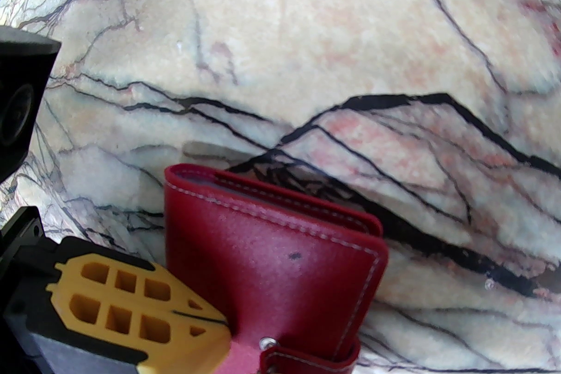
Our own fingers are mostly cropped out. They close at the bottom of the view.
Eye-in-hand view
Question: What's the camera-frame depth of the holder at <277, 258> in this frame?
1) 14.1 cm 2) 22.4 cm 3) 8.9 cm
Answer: 3

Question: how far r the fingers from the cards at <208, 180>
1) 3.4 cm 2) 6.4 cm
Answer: 2

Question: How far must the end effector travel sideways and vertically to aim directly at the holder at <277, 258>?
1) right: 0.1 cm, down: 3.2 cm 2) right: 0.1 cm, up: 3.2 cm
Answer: 2

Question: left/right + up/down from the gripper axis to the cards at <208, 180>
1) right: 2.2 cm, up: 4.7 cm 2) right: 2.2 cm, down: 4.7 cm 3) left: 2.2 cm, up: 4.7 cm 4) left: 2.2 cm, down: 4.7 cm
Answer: 3

